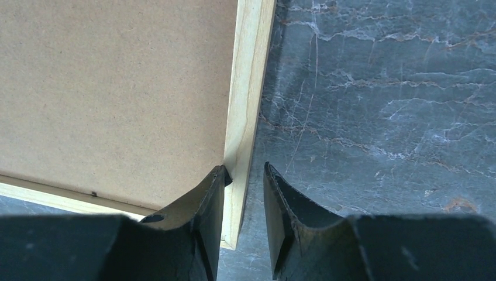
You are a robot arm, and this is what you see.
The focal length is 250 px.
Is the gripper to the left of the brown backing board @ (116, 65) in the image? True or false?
False.
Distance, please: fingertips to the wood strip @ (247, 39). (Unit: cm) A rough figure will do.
7 cm.
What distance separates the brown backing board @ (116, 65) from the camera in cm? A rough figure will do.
14 cm.
